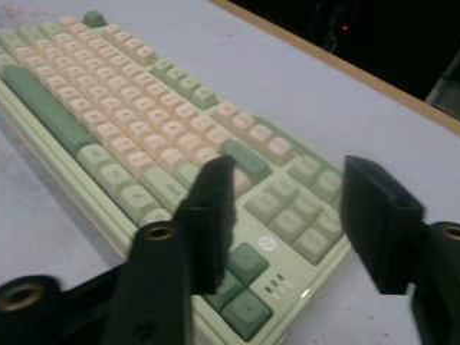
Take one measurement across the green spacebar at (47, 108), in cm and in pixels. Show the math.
Actual size ≈ 1.8 cm
Endpoints: (38, 117), (56, 100)
Size in the image = √((56 − 38)² + (117 − 100)²) = 25 px
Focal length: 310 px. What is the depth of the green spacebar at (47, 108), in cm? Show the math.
Distance = focal length × actual size ÷ size in the image = 310 × 1.8 ÷ 25 = 22.3 cm
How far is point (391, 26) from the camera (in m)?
1.656
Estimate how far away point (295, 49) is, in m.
0.488
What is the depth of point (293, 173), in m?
0.224
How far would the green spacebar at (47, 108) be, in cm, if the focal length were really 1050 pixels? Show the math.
Distance = focal length × actual size ÷ size in the image = 1050 × 1.8 ÷ 25 = 75.6 cm
